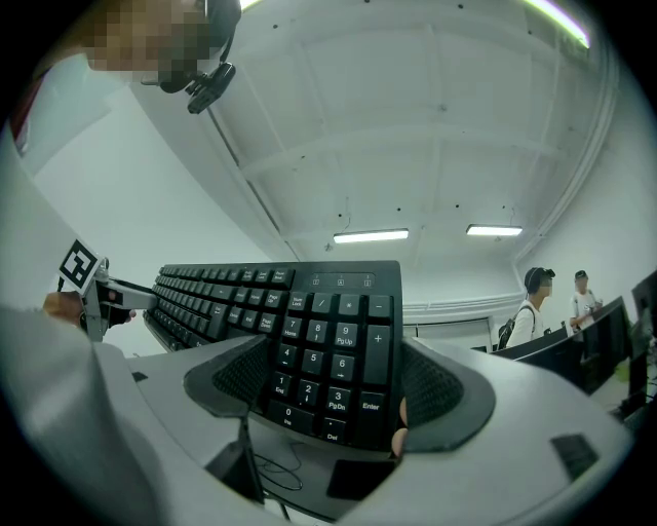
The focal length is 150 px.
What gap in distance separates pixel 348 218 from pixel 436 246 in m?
1.986

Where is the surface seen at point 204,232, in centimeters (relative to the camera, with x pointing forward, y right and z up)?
(142.4, -138.0, 31.4)

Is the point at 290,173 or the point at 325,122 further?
the point at 290,173

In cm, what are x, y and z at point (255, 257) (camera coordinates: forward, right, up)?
(225.1, -115.5, 5.9)

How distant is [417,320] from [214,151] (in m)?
4.645

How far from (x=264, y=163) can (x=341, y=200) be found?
4.529 feet

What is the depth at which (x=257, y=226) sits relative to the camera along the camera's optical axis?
2.626m

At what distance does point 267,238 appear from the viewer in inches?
114.16

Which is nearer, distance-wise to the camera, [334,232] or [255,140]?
[255,140]

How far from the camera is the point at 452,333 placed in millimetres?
2653

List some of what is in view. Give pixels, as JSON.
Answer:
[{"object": "keyboard", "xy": [329, 340]}]

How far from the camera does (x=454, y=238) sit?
8.746 feet

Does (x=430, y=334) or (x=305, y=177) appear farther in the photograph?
(x=430, y=334)

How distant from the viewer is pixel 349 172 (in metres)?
2.145

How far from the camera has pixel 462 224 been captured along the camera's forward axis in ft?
7.742

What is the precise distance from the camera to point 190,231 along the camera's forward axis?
1.244m

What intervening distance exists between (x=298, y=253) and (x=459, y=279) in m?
3.830

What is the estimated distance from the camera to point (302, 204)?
275.7 centimetres
